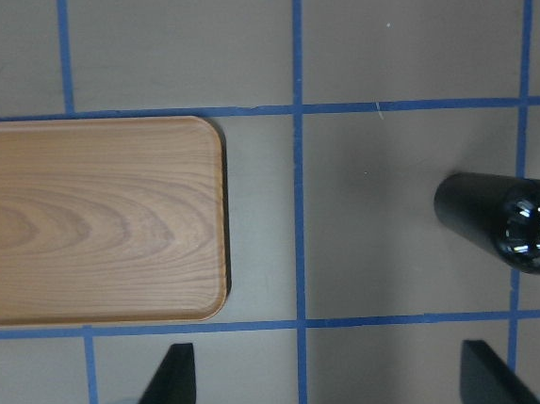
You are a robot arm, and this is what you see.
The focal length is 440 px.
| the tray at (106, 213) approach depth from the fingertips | 32 cm |
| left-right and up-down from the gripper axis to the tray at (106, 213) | 22 cm to the left, then 0 cm up |
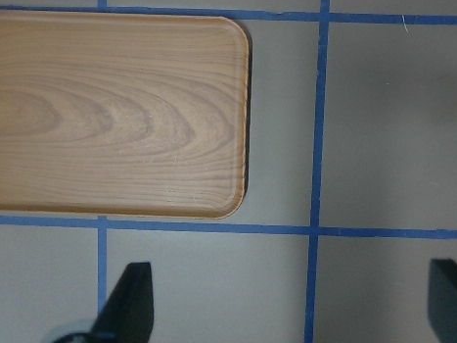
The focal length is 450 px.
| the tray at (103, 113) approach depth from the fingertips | 35 cm |
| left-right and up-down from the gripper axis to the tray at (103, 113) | 18 cm to the left, then 1 cm up |
